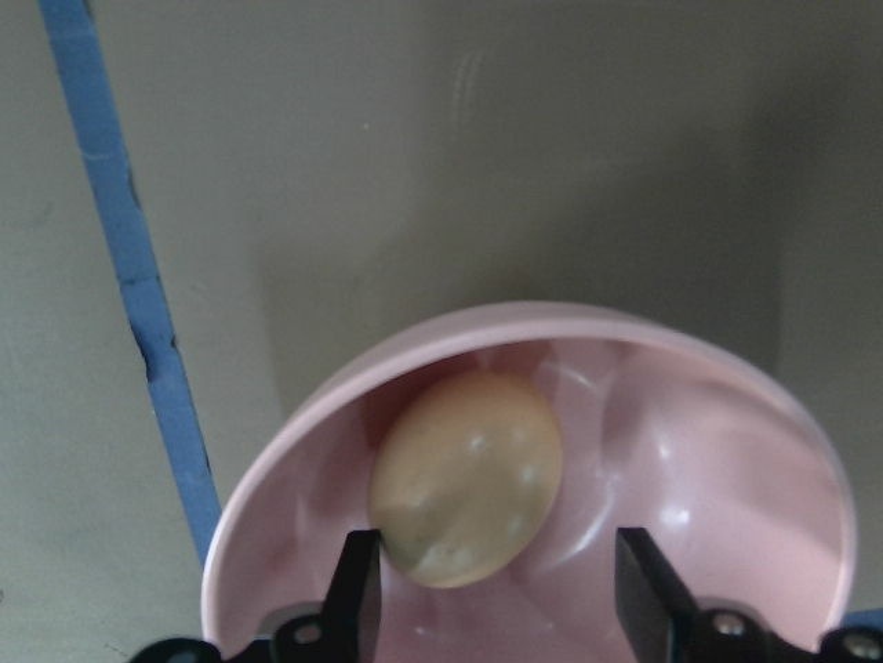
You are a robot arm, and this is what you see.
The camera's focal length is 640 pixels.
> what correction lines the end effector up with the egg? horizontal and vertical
0.008 m left; 0.031 m up
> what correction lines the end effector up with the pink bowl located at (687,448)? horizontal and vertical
0.048 m right; 0.029 m up
